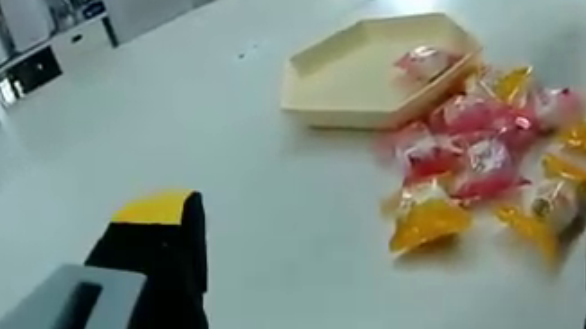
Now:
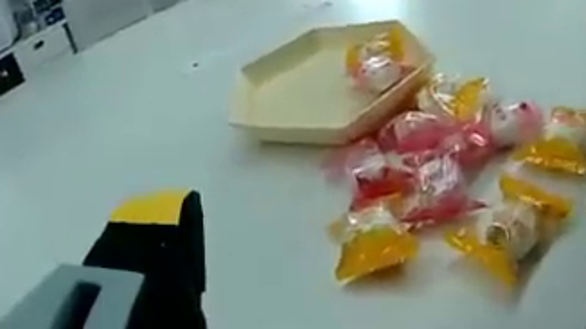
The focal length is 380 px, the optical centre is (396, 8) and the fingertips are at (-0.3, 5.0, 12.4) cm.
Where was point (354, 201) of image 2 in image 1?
[406, 179]
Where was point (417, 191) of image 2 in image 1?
[468, 168]
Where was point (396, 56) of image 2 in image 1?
[443, 46]
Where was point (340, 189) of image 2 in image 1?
[391, 169]
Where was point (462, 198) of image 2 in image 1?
[510, 175]
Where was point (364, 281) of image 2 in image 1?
[416, 252]
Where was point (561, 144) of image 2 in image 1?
out of view
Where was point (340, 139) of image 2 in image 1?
[391, 122]
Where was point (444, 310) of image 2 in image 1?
[491, 279]
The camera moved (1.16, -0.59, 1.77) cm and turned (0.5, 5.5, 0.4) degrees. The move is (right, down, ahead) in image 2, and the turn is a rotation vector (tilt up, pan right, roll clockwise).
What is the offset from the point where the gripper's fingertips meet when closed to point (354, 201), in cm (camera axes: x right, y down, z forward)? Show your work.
Match in image 1: (406, 179)
Lens distortion: too large to triangulate
Estimated depth ≈ 21.7 cm
Right of the camera ≈ -2.7 cm
Down from the camera ≈ 12.2 cm
From the fingertips = (right, down, depth) - fingertips = (-2.7, 12.2, 21.7) - (-0.3, 5.0, 12.4) = (-2.4, 7.2, 9.3) cm
Would closing now pinch that exact spot? no
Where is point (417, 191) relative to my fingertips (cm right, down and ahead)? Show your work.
Match in image 1: (468, 168)
Lens distortion: too large to triangulate
Estimated depth ≈ 21.3 cm
Right of the camera ≈ 1.3 cm
Down from the camera ≈ 11.2 cm
From the fingertips = (right, down, depth) - fingertips = (1.3, 11.2, 21.3) - (-0.3, 5.0, 12.4) = (1.6, 6.2, 8.9) cm
Would closing now pinch that exact spot? no
